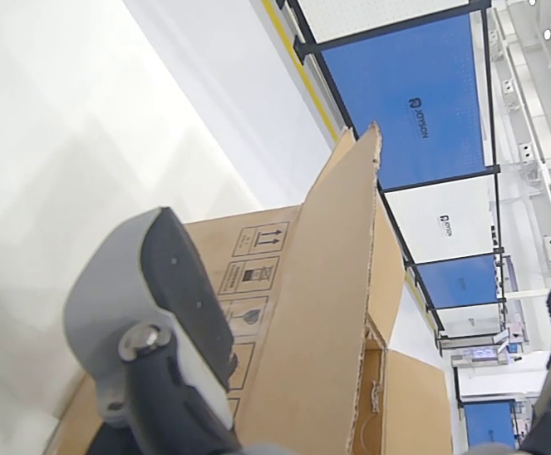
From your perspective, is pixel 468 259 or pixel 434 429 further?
pixel 468 259

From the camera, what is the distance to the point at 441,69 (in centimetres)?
236.4

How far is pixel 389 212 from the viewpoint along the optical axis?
12.086 feet

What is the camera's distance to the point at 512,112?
20.913 feet

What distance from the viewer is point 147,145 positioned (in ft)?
1.470

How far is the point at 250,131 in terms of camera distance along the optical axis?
186.6 centimetres

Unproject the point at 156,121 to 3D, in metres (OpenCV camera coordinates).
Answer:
(-0.125, -0.115, 0.465)

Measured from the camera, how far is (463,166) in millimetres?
3000

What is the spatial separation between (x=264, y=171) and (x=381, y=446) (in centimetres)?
153.8

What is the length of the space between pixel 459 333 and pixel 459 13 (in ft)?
15.697

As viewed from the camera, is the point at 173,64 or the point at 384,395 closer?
the point at 384,395

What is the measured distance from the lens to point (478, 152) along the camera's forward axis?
9.302 feet

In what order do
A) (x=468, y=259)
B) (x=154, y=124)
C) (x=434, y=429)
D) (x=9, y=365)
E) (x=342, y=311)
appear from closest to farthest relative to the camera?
(x=342, y=311) < (x=9, y=365) < (x=154, y=124) < (x=434, y=429) < (x=468, y=259)

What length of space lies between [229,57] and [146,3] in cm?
45.9

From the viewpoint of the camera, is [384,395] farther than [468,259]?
No

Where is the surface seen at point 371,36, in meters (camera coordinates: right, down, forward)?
(0.565, -1.162, 2.312)

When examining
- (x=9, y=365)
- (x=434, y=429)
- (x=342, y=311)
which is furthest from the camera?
(x=434, y=429)

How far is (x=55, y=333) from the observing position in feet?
1.120

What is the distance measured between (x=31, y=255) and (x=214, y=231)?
0.463 ft

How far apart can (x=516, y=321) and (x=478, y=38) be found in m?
5.285

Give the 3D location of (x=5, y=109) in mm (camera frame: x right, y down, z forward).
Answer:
(-194, -86, 334)

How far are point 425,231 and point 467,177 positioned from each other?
862 mm

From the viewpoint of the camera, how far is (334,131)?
2872 millimetres
